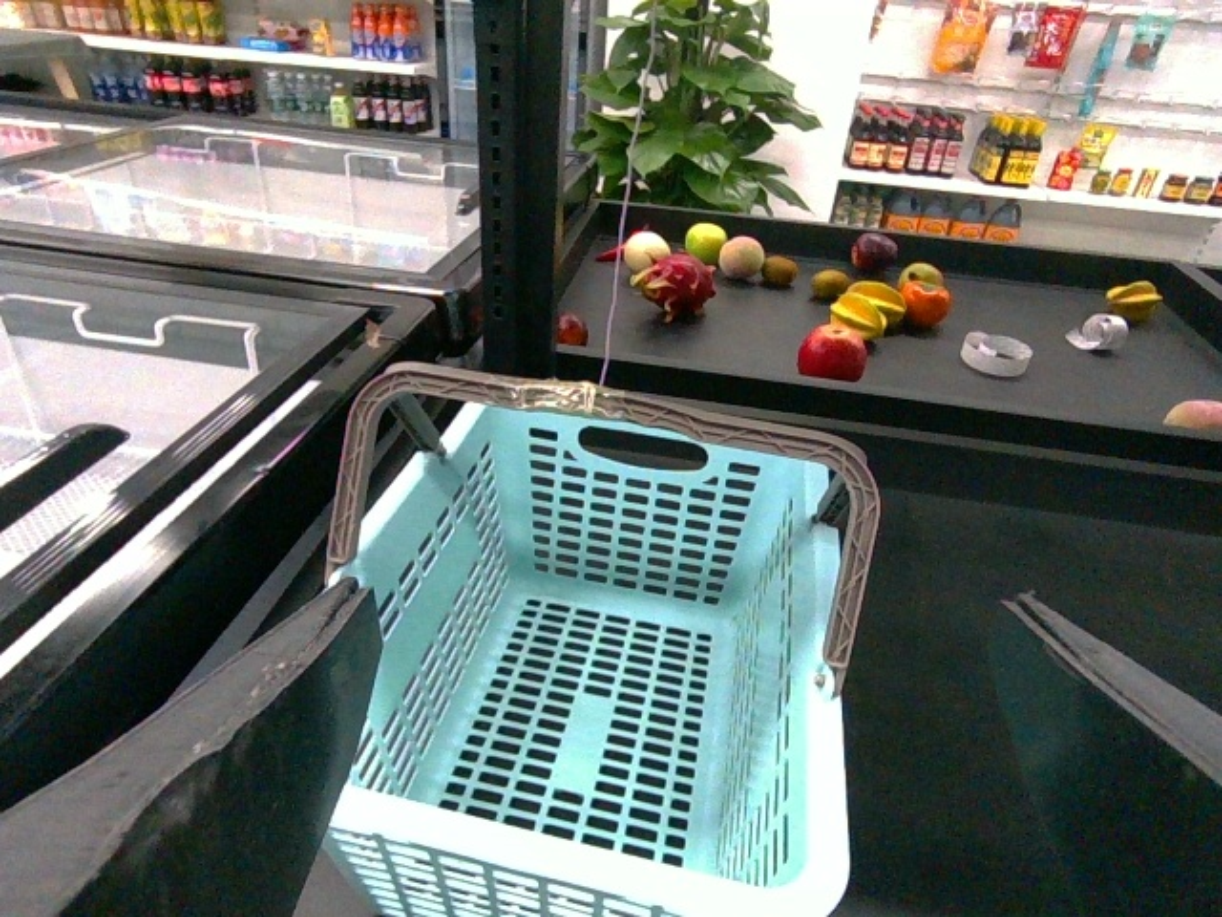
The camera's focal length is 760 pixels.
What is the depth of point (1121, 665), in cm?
8.2
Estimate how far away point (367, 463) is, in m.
0.424
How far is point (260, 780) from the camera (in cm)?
7.3
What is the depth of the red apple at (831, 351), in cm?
105.9
